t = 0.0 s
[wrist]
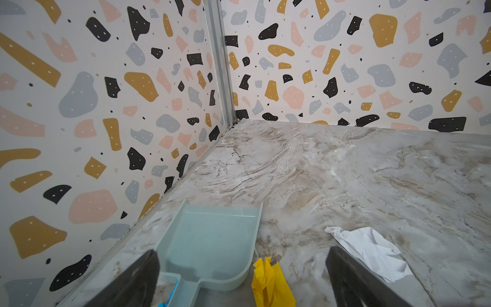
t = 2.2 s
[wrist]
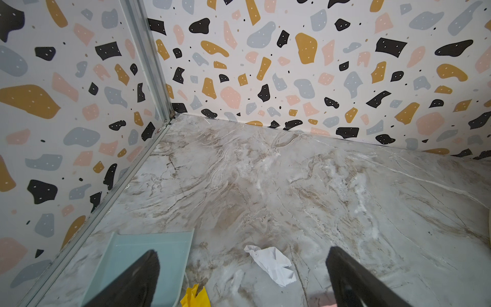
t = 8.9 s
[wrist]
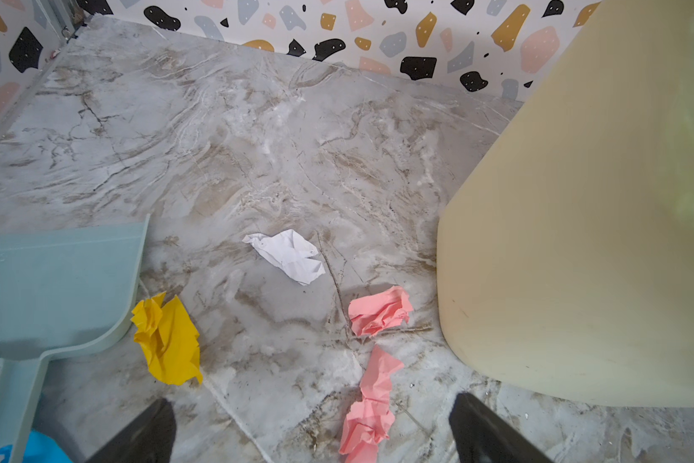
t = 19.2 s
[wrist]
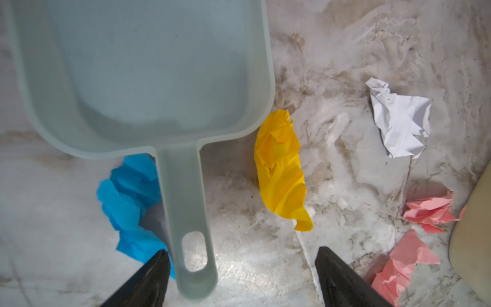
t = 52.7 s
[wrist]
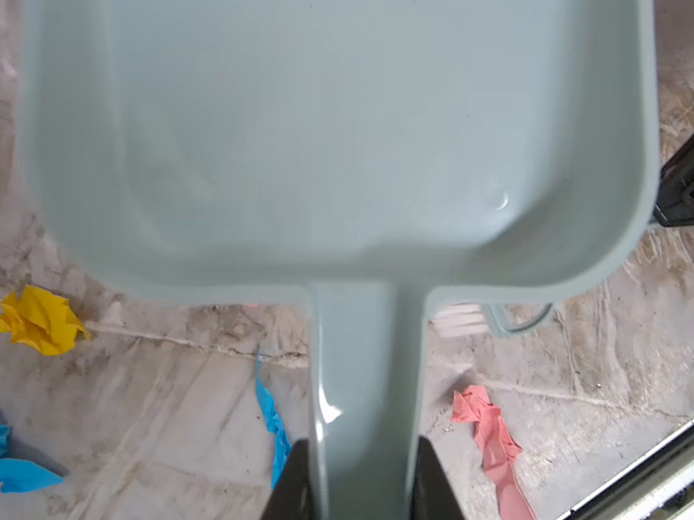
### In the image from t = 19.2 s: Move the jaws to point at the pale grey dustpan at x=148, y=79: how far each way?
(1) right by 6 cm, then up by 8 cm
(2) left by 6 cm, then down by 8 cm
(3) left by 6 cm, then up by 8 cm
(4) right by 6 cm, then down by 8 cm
(3) left by 6 cm, then up by 8 cm

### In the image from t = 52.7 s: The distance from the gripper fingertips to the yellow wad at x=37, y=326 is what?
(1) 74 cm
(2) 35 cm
(2) 35 cm

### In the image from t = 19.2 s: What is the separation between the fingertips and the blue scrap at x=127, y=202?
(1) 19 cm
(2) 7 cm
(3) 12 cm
(2) 7 cm

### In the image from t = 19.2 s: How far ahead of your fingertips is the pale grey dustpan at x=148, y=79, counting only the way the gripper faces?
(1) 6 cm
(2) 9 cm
(1) 6 cm

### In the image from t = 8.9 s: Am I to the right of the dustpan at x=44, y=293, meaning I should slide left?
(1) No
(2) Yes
(2) Yes

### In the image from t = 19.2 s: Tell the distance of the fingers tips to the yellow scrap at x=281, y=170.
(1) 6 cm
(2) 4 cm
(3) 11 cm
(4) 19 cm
(1) 6 cm

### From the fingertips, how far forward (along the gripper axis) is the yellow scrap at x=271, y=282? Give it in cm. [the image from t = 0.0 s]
4 cm

